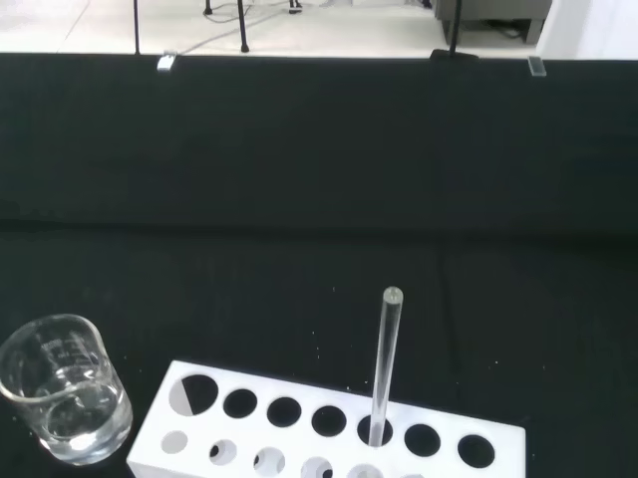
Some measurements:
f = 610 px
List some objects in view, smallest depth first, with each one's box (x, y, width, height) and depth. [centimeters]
white test tube rack: [128, 361, 397, 117], 36.2 cm
glass beaker: [0, 315, 133, 150], 44.5 cm
silver binder clip: [528, 56, 19, 21], 83.1 cm
silver binder clip: [157, 52, 19, 21], 83.3 cm

